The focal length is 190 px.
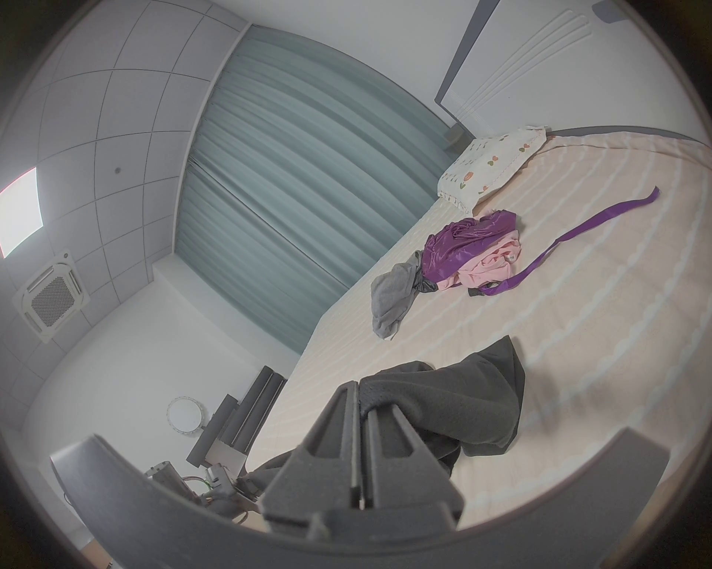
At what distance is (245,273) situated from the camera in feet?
7.47

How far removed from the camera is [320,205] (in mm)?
1651

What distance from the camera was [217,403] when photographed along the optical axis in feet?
6.61

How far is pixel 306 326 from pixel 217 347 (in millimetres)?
1495

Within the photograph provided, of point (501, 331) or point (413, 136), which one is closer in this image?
point (501, 331)

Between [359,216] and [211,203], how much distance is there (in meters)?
1.81

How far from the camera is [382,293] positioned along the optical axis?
2.047ft

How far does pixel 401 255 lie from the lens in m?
1.05

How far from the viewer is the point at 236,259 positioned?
2196mm

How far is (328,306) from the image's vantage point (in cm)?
224.4

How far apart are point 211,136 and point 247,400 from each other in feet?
10.34

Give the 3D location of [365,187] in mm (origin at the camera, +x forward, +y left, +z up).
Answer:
(1498, -87, 814)

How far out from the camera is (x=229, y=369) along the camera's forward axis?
7.908ft

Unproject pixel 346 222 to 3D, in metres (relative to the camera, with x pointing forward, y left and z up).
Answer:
(1.691, 0.077, 0.560)

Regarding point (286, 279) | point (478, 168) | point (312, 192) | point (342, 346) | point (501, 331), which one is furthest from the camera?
point (286, 279)

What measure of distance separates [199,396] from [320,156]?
126.18 inches

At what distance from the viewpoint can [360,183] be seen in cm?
148.9

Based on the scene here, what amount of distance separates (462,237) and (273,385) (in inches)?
113.09

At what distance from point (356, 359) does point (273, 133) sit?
1.93m

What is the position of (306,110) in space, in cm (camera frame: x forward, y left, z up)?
(123.3, 40.9, 145.2)

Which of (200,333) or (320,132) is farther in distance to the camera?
(200,333)

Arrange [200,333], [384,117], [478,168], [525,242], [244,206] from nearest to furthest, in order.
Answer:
[525,242] → [478,168] → [384,117] → [244,206] → [200,333]

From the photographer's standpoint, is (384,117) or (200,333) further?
(200,333)
